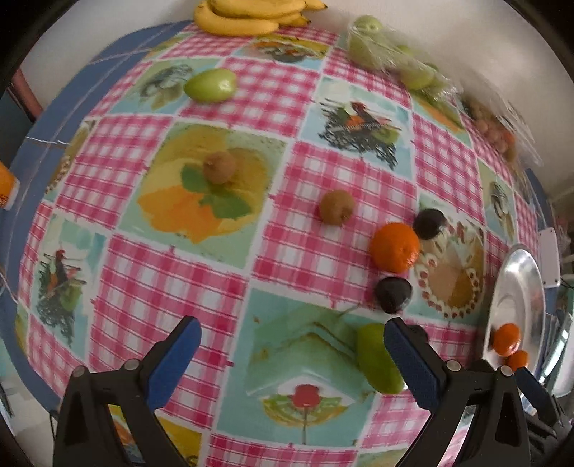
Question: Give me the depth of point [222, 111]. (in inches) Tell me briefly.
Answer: The distance between the lens and point [222, 111] is 6.8 in.

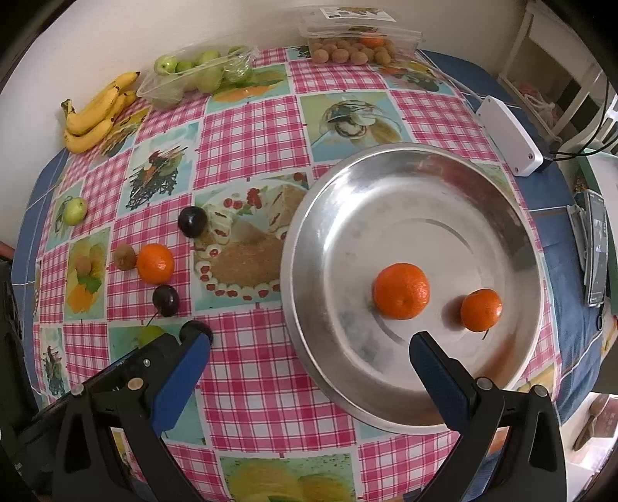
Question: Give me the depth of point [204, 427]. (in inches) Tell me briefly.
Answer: The distance between the lens and point [204, 427] is 6.1 in.

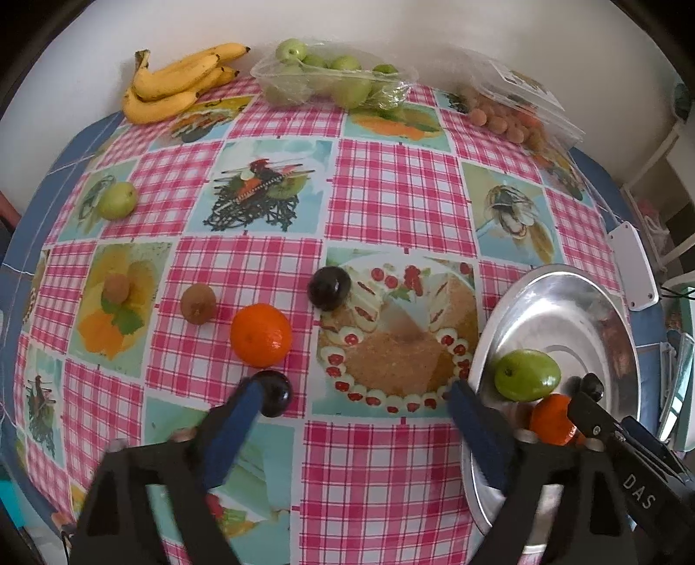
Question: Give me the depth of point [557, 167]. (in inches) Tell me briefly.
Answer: The distance between the lens and point [557, 167] is 10.5 in.

